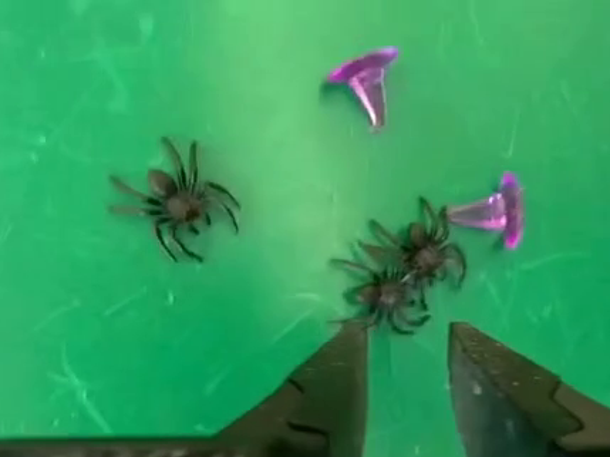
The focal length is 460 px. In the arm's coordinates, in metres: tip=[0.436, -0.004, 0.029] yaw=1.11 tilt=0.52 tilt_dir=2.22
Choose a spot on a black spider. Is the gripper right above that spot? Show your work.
Black spider: pixel (384, 292)
Going straight down, the gripper lands at: (376, 334)
Error right in the picture: about 0.002 m
Error up in the picture: about 0.013 m
Picture right, in the arm's axes = (cos(yaw), sin(yaw)) = (cos(1.11), sin(1.11)) = (0.445, 0.896)
Picture up, in the arm's axes = (-sin(yaw), cos(yaw)) = (-0.896, 0.445)
Move = error right * picture right + error up * picture up = 0.002 * (0.445, 0.896) + 0.013 * (-0.896, 0.445) = (-0.011, 0.008) m
Target = tip + move = (0.436, -0.004) + (-0.011, 0.008) = (0.425, 0.004) m
Distance to move = sqrt((-0.011)^2 + 0.008^2) = 0.014 m
Lined up (within 0.02 m)? 0.014 < 0.02, so yes
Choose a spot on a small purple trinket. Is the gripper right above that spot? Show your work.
Small purple trinket: pixel (495, 214)
Going straight down, the gripper lands at: (376, 334)
Error right in the picture: about 0.041 m
Error up in the picture: about 0.039 m
Picture right, in the arm's axes = (cos(yaw), sin(yaw)) = (cos(1.11), sin(1.11)) = (0.445, 0.896)
Picture up, in the arm's axes = (-sin(yaw), cos(yaw)) = (-0.896, 0.445)
Move = error right * picture right + error up * picture up = 0.041 * (0.445, 0.896) + 0.039 * (-0.896, 0.445) = (-0.017, 0.054) m
Target = tip + move = (0.436, -0.004) + (-0.017, 0.054) = (0.419, 0.050) m
Distance to move = sqrt((-0.017)^2 + 0.054^2) = 0.057 m
Lined up (within 0.02 m)? 0.057 >= 0.02, so no
